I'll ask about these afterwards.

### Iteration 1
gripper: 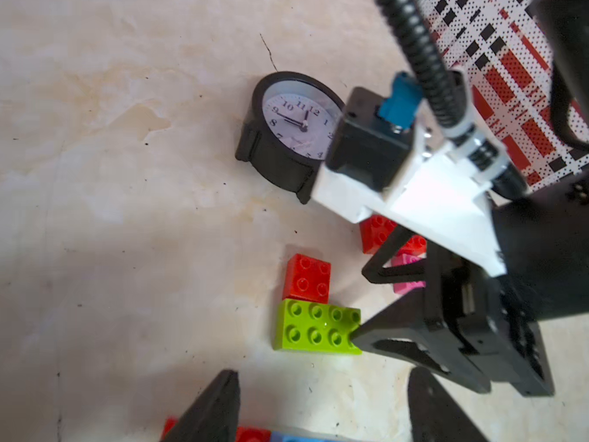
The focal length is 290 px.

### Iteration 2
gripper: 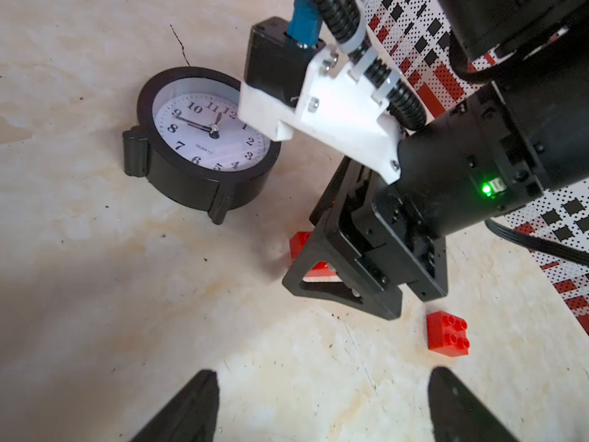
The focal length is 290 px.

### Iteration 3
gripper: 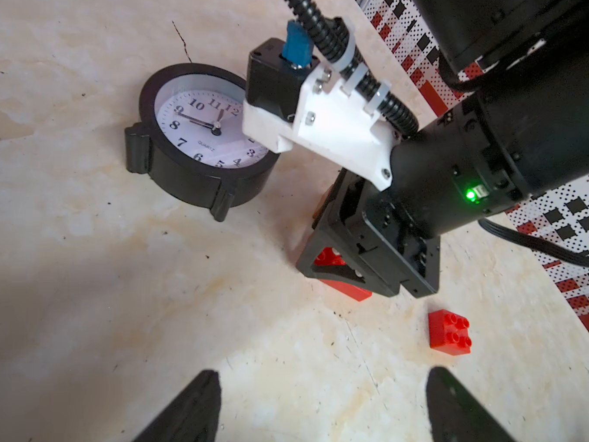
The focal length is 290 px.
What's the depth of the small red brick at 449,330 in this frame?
26.1 cm
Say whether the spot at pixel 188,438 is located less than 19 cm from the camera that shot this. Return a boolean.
true
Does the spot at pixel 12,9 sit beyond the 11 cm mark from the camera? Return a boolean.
true
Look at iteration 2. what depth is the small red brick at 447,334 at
25.9 cm
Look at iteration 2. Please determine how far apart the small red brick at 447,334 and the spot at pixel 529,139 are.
20.1 cm
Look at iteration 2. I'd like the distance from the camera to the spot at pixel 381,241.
13.8 cm
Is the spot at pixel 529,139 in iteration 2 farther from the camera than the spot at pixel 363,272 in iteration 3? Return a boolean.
false
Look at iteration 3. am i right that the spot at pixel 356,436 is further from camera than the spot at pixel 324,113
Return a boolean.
true
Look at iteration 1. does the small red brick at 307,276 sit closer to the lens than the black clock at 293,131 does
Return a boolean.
true
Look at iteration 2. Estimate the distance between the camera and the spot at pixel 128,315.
19.0 cm
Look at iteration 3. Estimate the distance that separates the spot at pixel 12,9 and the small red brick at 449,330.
43.5 cm
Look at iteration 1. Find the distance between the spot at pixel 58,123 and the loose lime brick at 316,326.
23.2 cm
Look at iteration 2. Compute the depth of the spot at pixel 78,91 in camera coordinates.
24.0 cm
